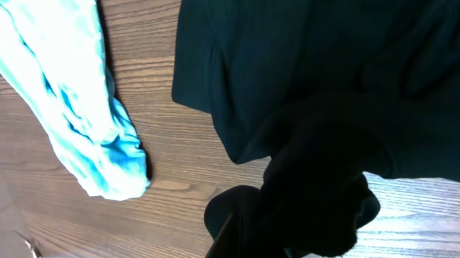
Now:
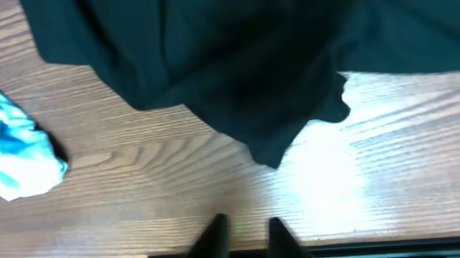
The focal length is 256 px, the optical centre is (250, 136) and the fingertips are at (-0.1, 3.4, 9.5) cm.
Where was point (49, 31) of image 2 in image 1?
[192, 82]
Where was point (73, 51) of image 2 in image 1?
[204, 100]
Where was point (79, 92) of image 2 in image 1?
[186, 129]
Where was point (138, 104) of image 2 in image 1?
[234, 157]
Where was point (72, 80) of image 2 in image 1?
[185, 118]
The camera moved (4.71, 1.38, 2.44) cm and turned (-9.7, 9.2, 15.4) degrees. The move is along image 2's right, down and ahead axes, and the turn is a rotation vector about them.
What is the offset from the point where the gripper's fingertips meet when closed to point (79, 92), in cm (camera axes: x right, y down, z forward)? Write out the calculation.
Same point in image 1: (186, 129)
Lens distortion: small
With the camera's turn undone = (186, 129) rotated by (9.7, -9.2, -15.4) degrees = (134, 108)
Parallax in x = 134 − 79 = 55 px
Pixels from centre = 134 − 250 = -116 px
Depth = (focal length × move right − pixels from centre × move ahead) / parallax = (256 × 4.71 − (-116) × 2.44) / 55 = (1205.76 − (-283.04)) / 55 = 1488.8 / 55 = 27.1 cm
Right of the camera ≈ -18.3 cm
Down from the camera ≈ -4.7 cm
Offset = (right, down, depth) − fingertips = (-18.3, -4.7, 27.1) − (-0.1, 3.4, 9.5) = (-18.2, -8.1, 17.6) cm
Between the fingers? no
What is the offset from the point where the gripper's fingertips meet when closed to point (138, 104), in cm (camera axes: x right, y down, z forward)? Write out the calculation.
Same point in image 1: (234, 157)
Lens distortion: small
With the camera's turn undone = (234, 157) rotated by (9.7, -9.2, -15.4) degrees = (193, 123)
Parallax in x = 193 − 138 = 55 px
Pixels from centre = 193 − 250 = -57 px
Depth = (focal length × move right − pixels from centre × move ahead) / parallax = (256 × 4.71 − (-57) × 2.44) / 55 = (1205.76 − (-139.08)) / 55 = 1344.84 / 55 = 24.5 cm
Right of the camera = (x − centre x) × depth / focal length = (138 − 250) × 24.5 / 256 = -10.7 cm
Down from the camera = (y − centre y) × depth / focal length = (104 − 136) × 24.5 / 256 = -3.1 cm
Offset = (right, down, depth) − fingertips = (-10.7, -3.1, 24.5) − (-0.1, 3.4, 9.5) = (-10.6, -6.5, 15.0) cm
Between the fingers? no
